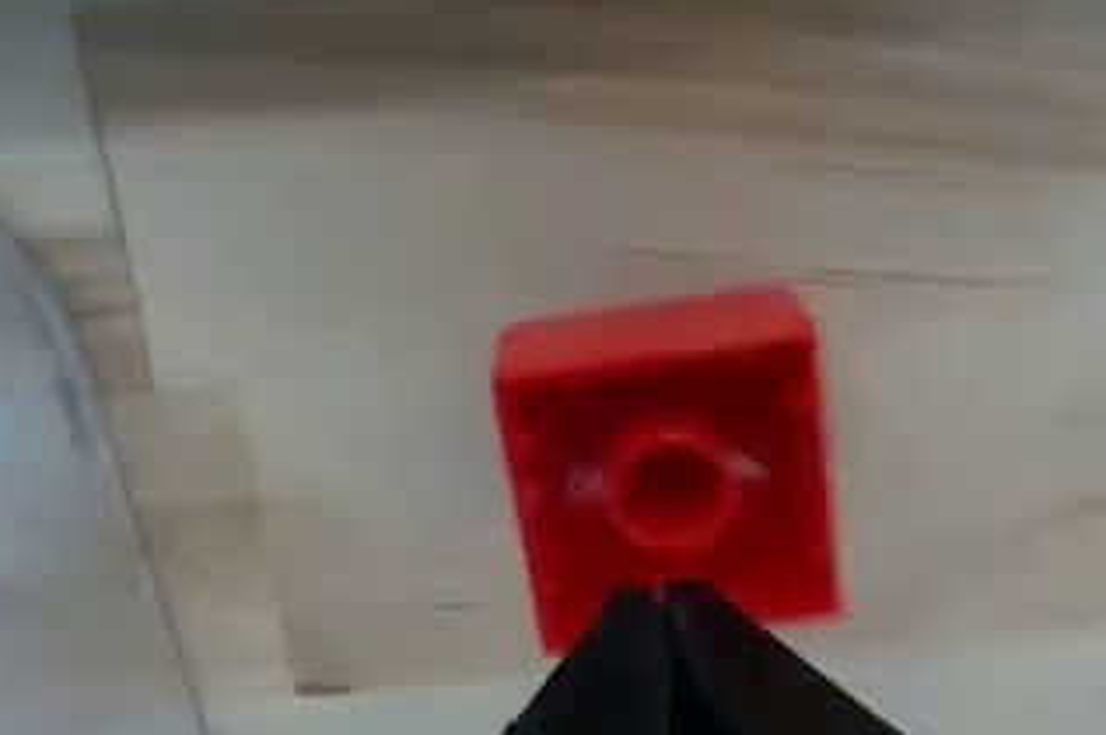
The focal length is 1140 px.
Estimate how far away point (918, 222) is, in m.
0.126
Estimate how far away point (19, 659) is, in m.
0.148
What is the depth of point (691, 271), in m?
0.129
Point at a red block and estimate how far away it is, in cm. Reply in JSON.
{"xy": [659, 397], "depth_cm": 11.2}
